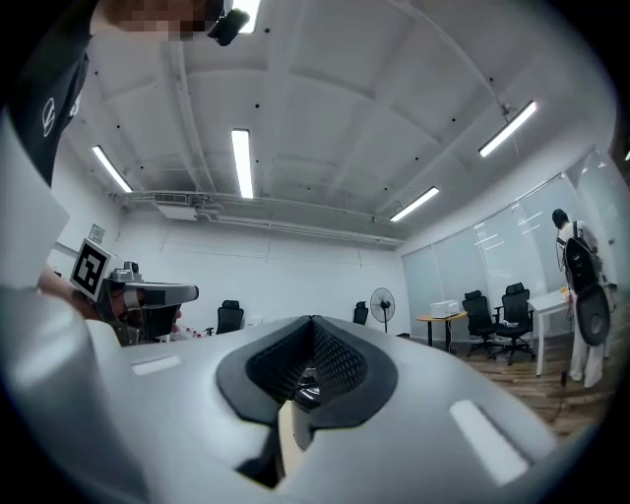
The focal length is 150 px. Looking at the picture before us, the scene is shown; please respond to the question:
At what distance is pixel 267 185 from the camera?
3.552m

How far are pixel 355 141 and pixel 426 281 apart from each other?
3.941 meters

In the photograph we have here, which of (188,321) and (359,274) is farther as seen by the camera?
(359,274)

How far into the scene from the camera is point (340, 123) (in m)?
2.216

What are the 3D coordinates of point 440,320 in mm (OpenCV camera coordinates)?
(2149, 1269, 1916)

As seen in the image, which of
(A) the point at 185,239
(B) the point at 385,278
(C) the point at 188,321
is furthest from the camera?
(B) the point at 385,278

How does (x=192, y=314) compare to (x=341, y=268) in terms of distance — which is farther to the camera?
(x=341, y=268)

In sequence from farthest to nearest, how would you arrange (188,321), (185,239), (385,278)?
(385,278)
(185,239)
(188,321)

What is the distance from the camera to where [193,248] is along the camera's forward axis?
313.7 cm

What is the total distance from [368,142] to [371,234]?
7.911ft

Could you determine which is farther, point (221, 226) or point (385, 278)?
point (385, 278)

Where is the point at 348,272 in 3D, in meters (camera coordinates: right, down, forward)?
(0.972, 0.734, 4.056)

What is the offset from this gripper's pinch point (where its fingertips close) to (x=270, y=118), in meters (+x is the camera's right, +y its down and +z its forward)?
(-0.747, -2.239, 1.920)

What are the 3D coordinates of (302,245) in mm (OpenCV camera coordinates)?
(-313, -11, 4001)

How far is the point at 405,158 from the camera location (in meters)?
2.815

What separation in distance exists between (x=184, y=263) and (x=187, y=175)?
2090mm

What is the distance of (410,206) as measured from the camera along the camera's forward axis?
9.520ft

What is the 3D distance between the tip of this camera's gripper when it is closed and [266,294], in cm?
350.4

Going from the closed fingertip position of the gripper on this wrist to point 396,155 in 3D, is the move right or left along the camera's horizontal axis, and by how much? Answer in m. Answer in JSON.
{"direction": "right", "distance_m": 1.836}

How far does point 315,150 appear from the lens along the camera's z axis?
9.003 ft

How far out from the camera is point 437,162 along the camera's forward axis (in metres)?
2.531

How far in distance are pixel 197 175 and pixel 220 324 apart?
3261 millimetres

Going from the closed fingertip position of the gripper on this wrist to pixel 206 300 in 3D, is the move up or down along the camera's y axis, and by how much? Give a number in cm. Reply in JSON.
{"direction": "down", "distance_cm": 118.3}

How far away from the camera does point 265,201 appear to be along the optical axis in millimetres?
3586

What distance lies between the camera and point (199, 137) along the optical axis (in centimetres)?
202.0

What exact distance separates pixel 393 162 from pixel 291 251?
3332 mm

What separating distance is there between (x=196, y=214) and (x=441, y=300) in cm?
637.5
